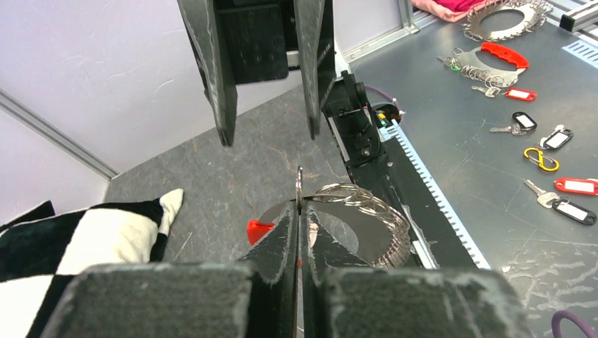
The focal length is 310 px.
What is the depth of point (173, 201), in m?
0.74
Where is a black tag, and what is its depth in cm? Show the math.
Position in the image: (528, 124)
Edge pixels: (515, 112), (532, 129)
Span in pixels = sqrt((532 - 515)^2 + (129 - 112)^2) = 24 px
Real span: about 4.2 cm
Depth = focal length * real span / span in pixels = 310 * 4.2 / 24 = 54.2 cm
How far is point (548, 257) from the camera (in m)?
0.39
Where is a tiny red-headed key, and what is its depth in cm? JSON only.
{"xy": [578, 186], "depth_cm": 42.1}
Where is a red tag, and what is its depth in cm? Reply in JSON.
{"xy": [520, 94], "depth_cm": 54.7}
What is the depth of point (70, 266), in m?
0.52
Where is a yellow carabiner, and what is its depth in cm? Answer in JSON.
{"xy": [539, 161], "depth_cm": 46.2}
